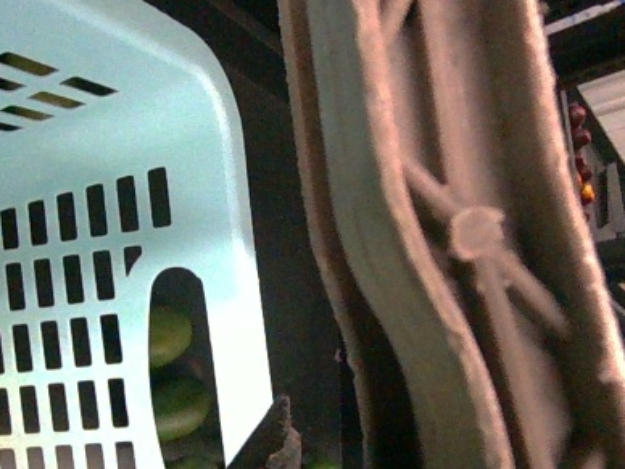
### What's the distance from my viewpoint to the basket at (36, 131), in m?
Approximately 0.238 metres

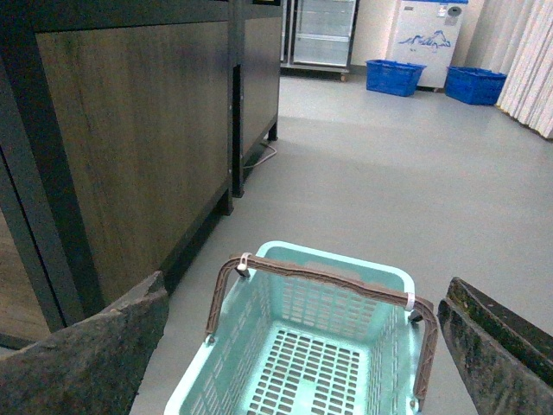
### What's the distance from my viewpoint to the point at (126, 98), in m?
Approximately 0.496 metres

